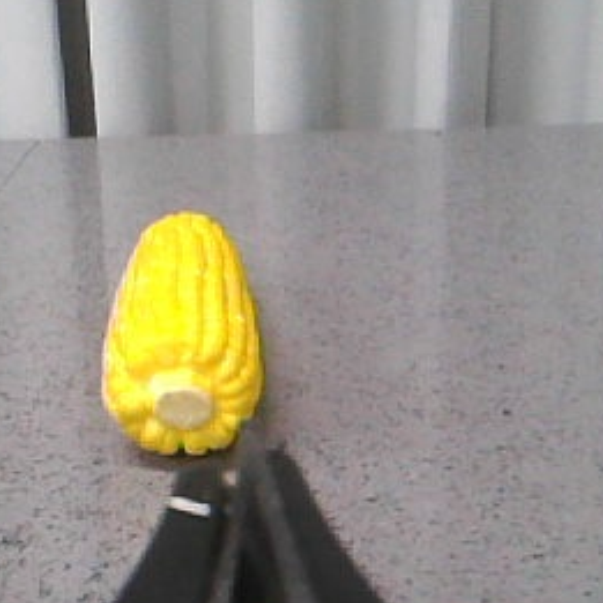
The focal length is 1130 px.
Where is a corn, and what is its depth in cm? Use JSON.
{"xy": [185, 373], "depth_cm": 34.2}
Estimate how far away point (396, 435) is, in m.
0.368
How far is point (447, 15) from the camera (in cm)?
73.0
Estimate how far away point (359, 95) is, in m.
0.772
